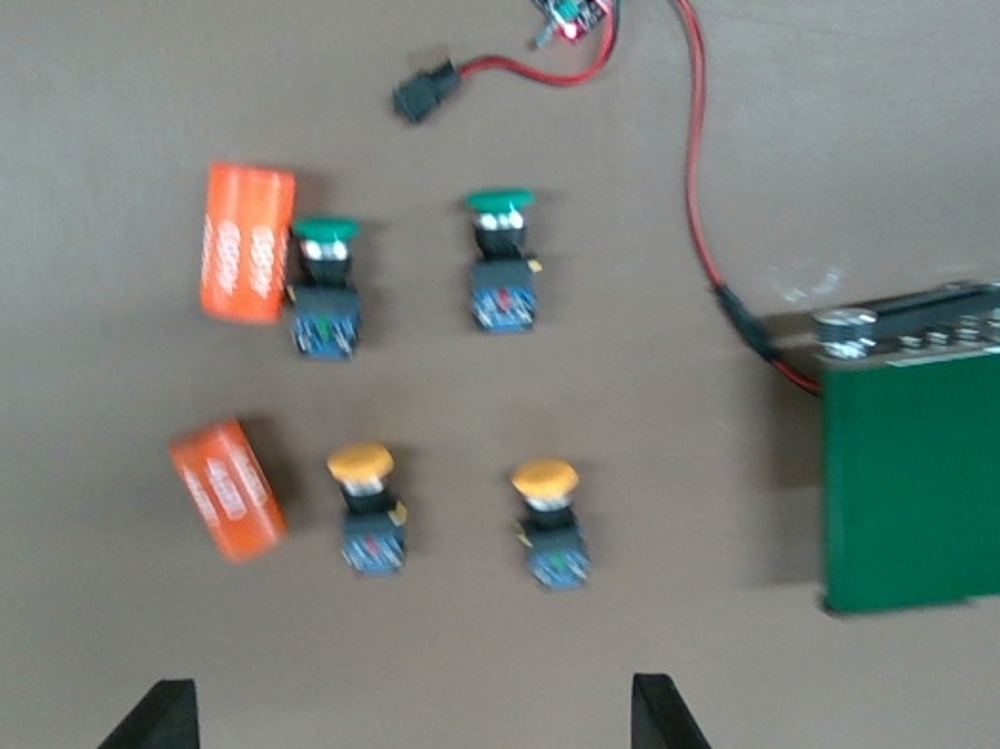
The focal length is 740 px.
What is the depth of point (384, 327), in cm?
45.7
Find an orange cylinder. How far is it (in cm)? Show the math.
Position in the image: (251, 198)
Opposite edges: (237, 319), (253, 168)
Apparent size = √((253 - 237)² + (319 - 168)²) = 152 px
Physical size ≈ 8.3 cm
Distance = focal length × physical size / apparent size = 740 × 8.3 / 152 = 40.4 cm
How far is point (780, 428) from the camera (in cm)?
46.6
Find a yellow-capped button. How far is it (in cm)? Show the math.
Position in the image: (550, 478)
Opposite edges: (512, 479), (578, 479)
Apparent size = 578 - 512 = 66 px
Physical size ≈ 4.1 cm
Distance = focal length × physical size / apparent size = 740 × 4.1 / 66 = 46.0 cm
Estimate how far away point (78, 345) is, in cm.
46.3
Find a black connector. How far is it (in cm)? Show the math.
Position in the image: (428, 88)
Opposite edges: (400, 112), (452, 65)
Apparent size = √((452 - 400)² + (112 - 65)²) = 70 px
Physical size ≈ 3.8 cm
Distance = focal length × physical size / apparent size = 740 × 3.8 / 70 = 40.2 cm
